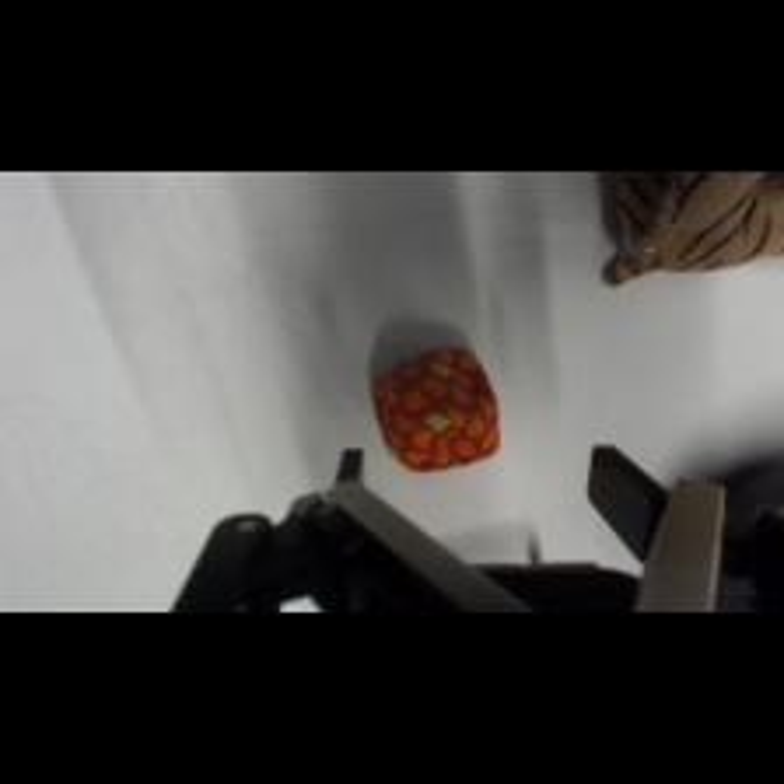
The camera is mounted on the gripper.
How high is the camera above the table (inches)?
The camera is at 9.4 in.

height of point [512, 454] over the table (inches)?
Its height is 0.0 in.

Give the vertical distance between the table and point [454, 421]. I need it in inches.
It's 2.1 in up.

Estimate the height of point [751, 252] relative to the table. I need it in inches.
Its height is 1.9 in.

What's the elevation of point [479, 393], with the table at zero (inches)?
It's 1.7 in up.

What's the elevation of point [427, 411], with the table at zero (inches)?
It's 2.0 in up.

